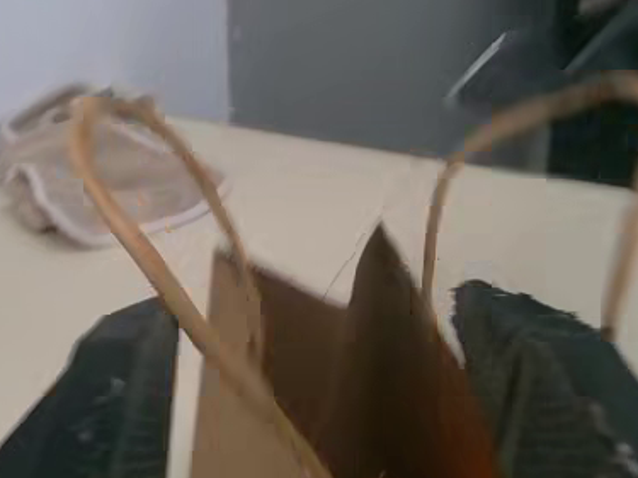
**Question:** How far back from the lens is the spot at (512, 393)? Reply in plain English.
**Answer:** The spot at (512, 393) sits about 3.3 inches away.

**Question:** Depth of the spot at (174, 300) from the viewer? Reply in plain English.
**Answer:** Roughly 3.6 inches.

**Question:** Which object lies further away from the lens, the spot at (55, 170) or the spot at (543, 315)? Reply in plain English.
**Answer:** The spot at (55, 170) is deeper.

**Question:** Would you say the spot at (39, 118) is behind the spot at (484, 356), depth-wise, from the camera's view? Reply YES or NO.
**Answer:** YES.

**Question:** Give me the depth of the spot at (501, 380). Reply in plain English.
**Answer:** Close to 3.4 inches.

